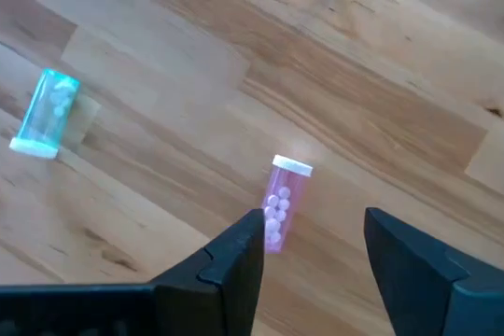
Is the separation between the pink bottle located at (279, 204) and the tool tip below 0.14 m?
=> yes
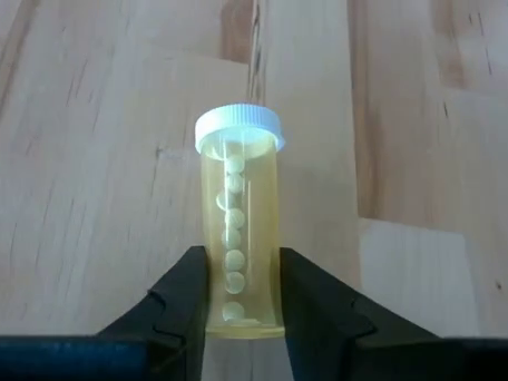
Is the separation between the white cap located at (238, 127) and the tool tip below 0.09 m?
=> yes
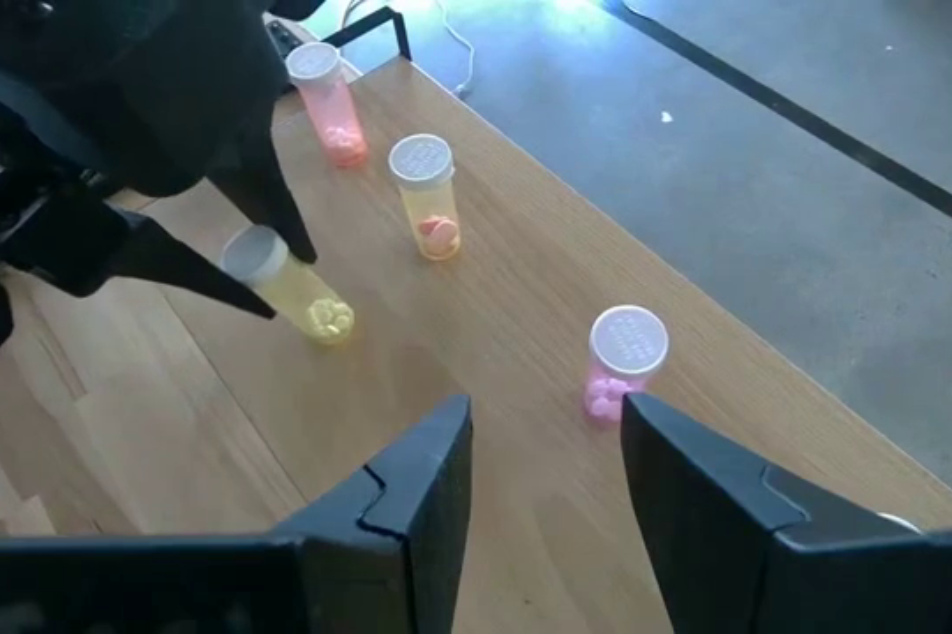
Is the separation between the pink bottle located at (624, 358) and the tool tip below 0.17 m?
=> yes
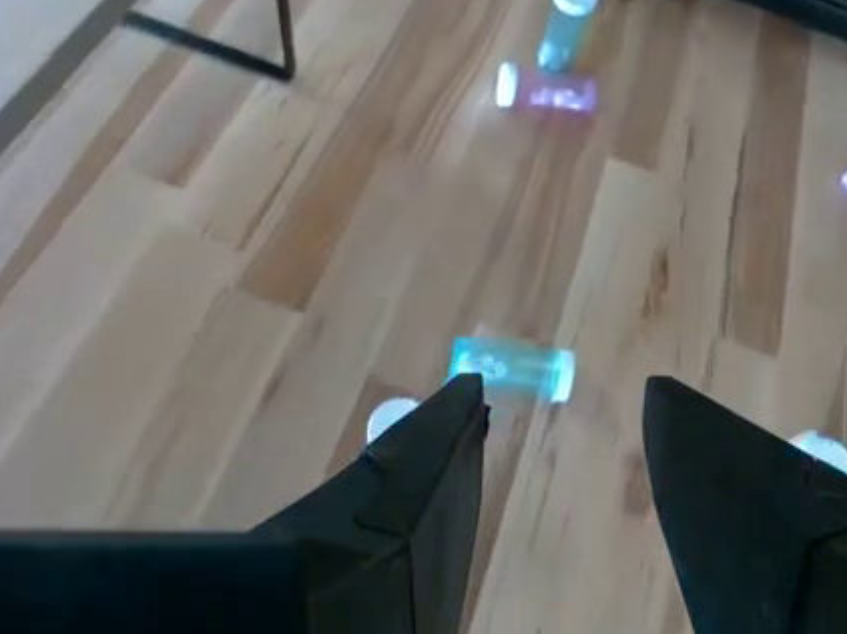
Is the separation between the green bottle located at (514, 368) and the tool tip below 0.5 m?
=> yes
